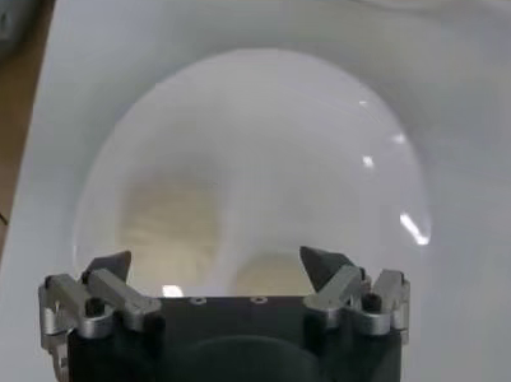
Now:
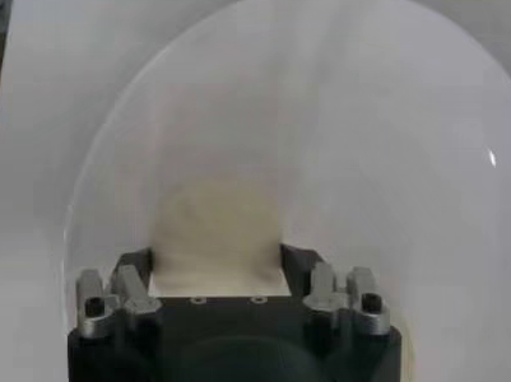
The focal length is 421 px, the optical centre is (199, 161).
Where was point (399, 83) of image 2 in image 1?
[315, 120]
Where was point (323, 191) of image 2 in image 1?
[256, 196]
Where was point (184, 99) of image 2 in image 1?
[157, 126]
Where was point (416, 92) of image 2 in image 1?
[327, 127]
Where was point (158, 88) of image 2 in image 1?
[140, 118]
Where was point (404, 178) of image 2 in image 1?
[317, 190]
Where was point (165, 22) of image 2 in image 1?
[147, 69]
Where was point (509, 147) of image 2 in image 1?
[392, 170]
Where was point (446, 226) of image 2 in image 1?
[347, 226]
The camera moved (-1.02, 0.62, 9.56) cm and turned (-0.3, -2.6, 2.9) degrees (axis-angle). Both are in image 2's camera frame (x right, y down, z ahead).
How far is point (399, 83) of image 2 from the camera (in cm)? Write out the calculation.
Match in image 1: (315, 120)
Lens distortion: small
Without the rotation = (315, 120) rotated by (0.3, 2.6, -2.9) degrees = (334, 111)
Disparity in x = 334 - 399 = -65 px
Pixels from centre = 334 - 199 = 135 px
Depth = (focal length · move right - pixels from centre · move ahead) / disparity = (421 · (-1.02) - 135 · 9.56) / (-65) = (-429.42 - 1290.6) / (-65) = -1720.02 / (-65) = 26.5 cm
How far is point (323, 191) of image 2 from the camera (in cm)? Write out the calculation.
Match in image 1: (256, 196)
Lens distortion: small
Without the rotation = (256, 196) rotated by (0.3, 2.6, -2.9) degrees = (277, 191)
Disparity in x = 277 - 323 = -46 px
Pixels from centre = 277 - 199 = 78 px
Depth = (focal length · move right - pixels from centre · move ahead) / disparity = (421 · (-1.02) - 78 · 9.56) / (-46) = (-429.42 - 745.68) / (-46) = -1175.1 / (-46) = 25.5 cm
